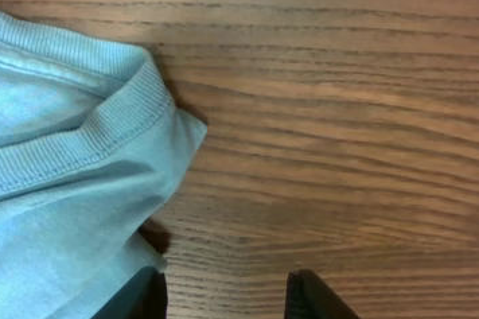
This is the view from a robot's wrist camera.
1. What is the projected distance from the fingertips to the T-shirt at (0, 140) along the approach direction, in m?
0.084
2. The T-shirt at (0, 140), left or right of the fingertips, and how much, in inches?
left by 3.6
